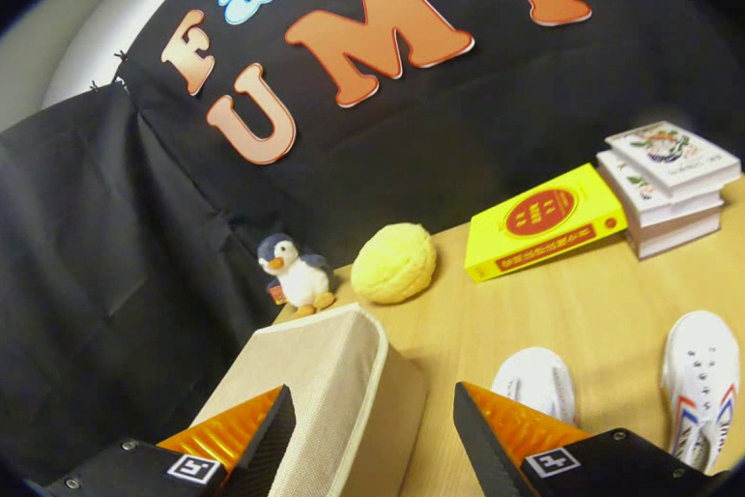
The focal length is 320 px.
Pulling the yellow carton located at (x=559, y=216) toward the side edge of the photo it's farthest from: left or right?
left

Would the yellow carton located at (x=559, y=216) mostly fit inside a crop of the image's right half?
yes

